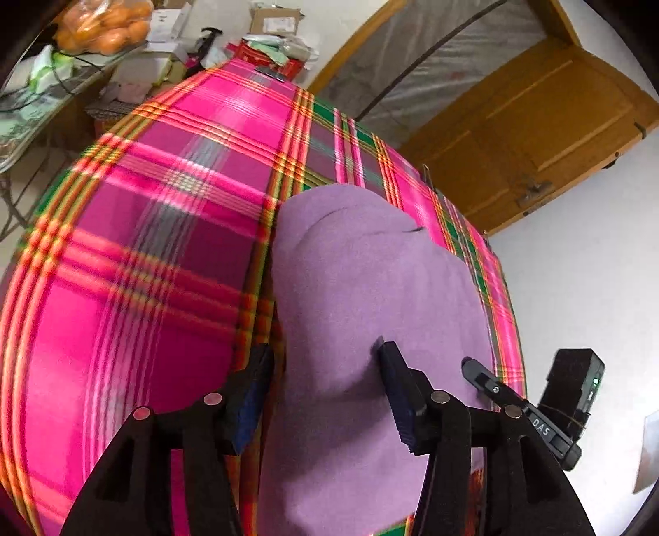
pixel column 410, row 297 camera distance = 15 centimetres
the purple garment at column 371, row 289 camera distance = 13 centimetres
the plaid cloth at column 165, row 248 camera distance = 12 centimetres
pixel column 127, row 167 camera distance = 12 centimetres
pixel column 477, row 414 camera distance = 7 centimetres
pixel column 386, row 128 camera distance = 155 centimetres
